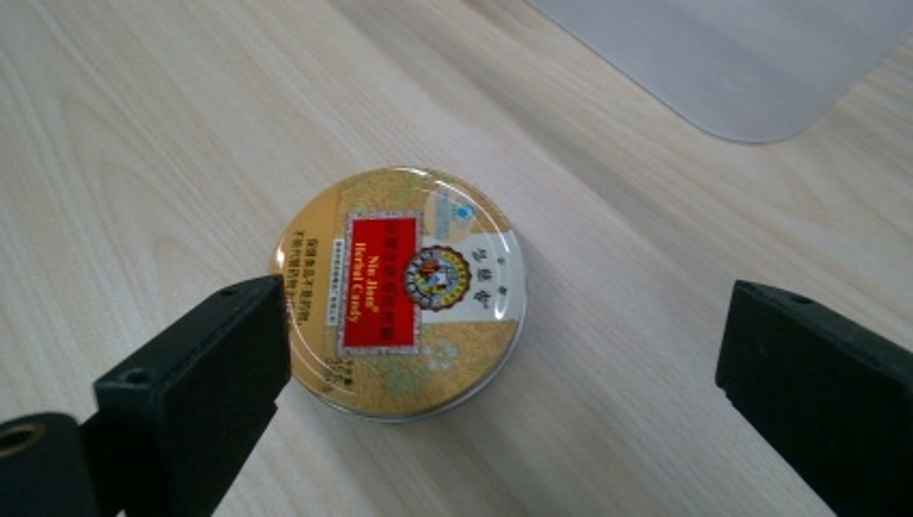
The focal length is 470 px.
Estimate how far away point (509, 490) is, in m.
0.124
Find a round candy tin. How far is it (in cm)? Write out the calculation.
Location: (397, 261)
Endpoints: (375, 170), (429, 412)
Apparent size = √((429 - 375)² + (412 - 170)²) = 248 px
Real size ≈ 6.9 cm
Depth = focal length · real size / apparent size = 470 · 6.9 / 248 = 13.1 cm
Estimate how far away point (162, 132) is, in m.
0.177
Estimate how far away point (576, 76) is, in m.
0.179
